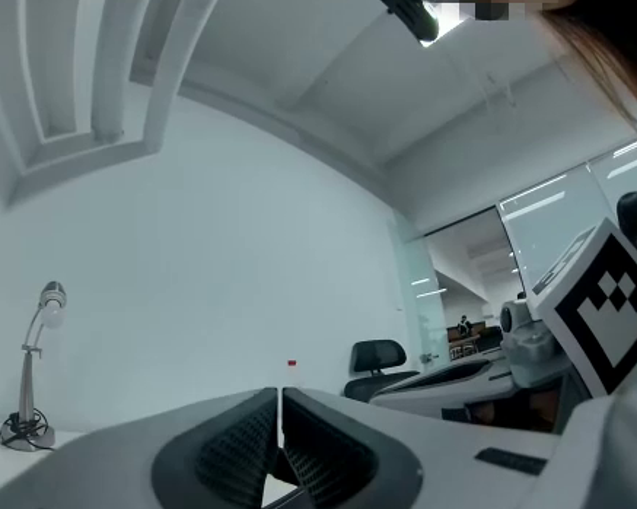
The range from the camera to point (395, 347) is 128cm.
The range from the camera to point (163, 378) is 54cm.
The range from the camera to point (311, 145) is 200cm.
